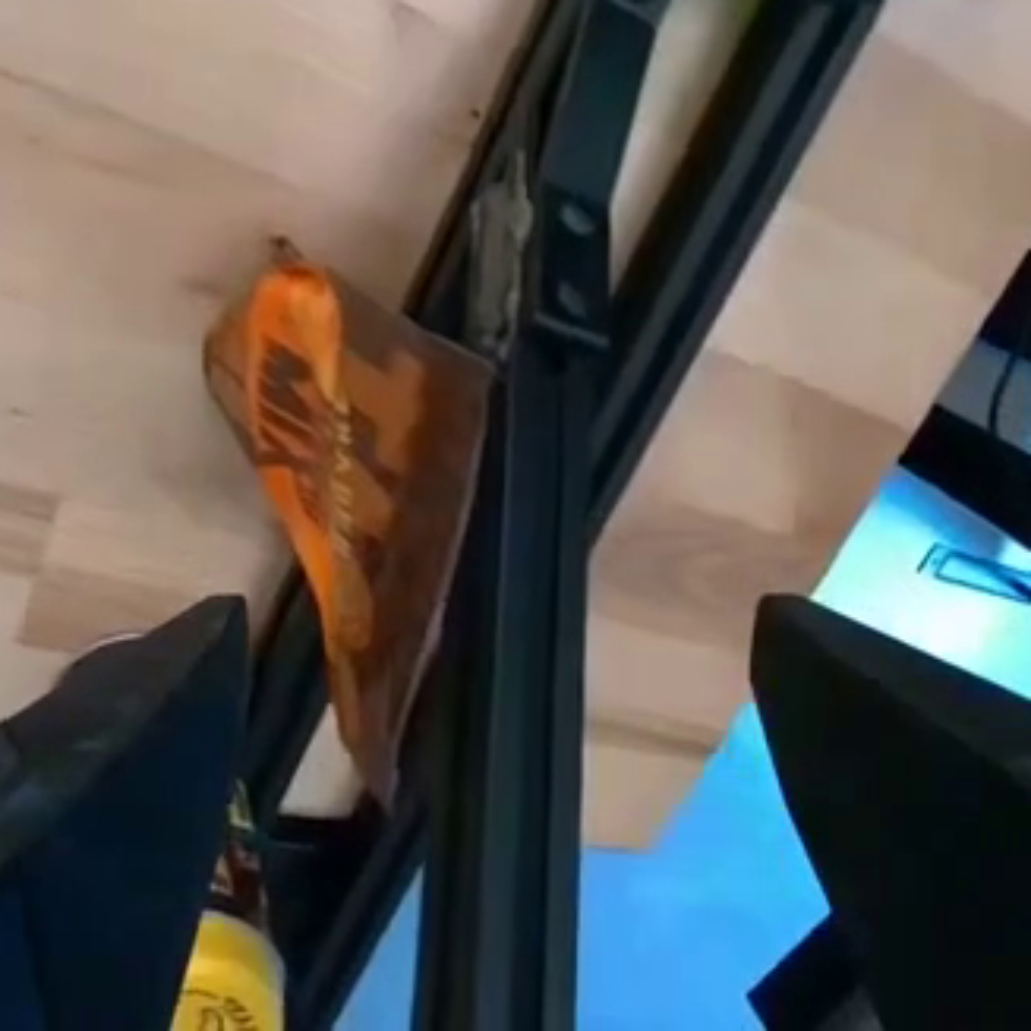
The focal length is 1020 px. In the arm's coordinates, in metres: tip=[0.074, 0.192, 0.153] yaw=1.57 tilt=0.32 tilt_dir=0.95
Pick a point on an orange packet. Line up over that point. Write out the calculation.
Orange packet: at (351, 395)
Going straight down, the gripper lands at: (360, 329)
Gap right in the image ≈ -0.003 m
Gap up in the image ≈ -0.011 m
Image right, in the arm's axes = (cos(yaw), sin(yaw)) = (cos(1.57), sin(1.57)) = (0.001, 1.000)
Image up, in the arm's axes = (-sin(yaw), cos(yaw)) = (-1.000, 0.001)
Move = gap right × image right + gap up × image up = -0.003 × (0.001, 1.000) + (-0.011) × (-1.000, 0.001) = (0.011, -0.003) m
Target = tip + move = (0.074, 0.192) + (0.011, -0.003) = (0.085, 0.189) m
Distance to move = √(0.011² + (-0.003)²) = 0.011 m
Already lined up (within 0.02 m)? 0.011 < 0.02, so yes
